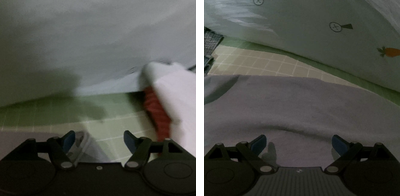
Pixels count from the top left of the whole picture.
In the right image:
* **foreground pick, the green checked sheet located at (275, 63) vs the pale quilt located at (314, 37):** The pale quilt
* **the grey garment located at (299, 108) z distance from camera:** 23.1cm
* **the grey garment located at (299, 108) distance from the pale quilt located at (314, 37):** 17.1cm
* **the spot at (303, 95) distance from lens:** 25.1cm
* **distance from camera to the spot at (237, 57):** 29.1cm
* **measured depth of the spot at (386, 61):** 21.7cm
